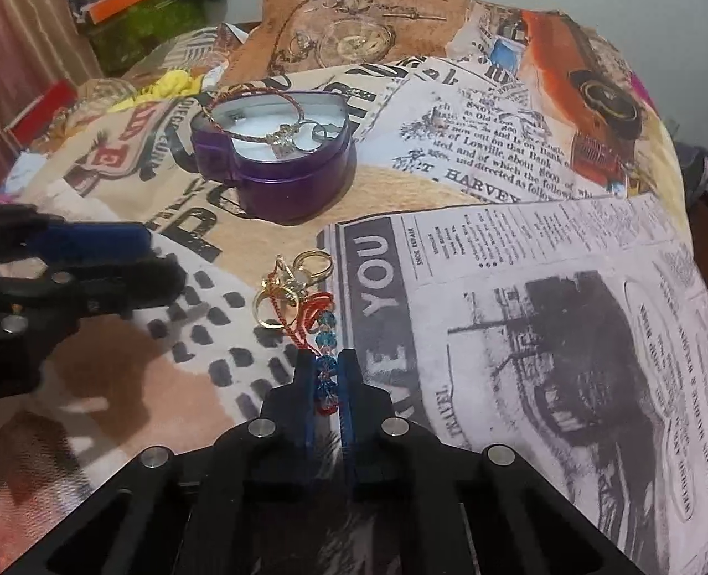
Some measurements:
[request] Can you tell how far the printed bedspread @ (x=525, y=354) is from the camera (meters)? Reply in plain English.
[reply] The distance between the lens and the printed bedspread @ (x=525, y=354) is 0.128 m.
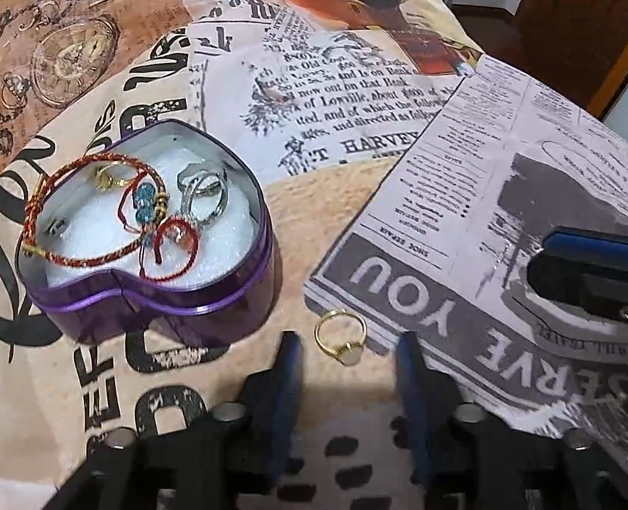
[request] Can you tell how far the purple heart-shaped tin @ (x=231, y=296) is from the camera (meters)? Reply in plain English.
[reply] The distance between the lens and the purple heart-shaped tin @ (x=231, y=296) is 0.110 m.
